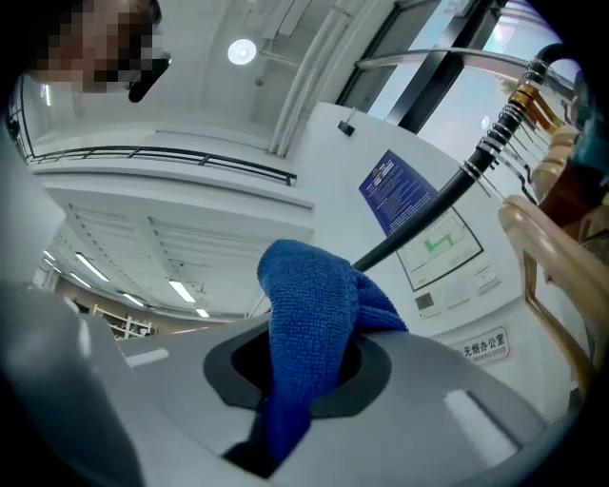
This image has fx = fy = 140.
depth gap point (211, 314) vs the cloth near (309, 323) (feet)	13.9
Euclidean point (239, 299)–the cloth near (309, 323) (feet)	14.1
depth at point (231, 158) (feet)	6.1
point (239, 299) camera distance (feet)	11.9
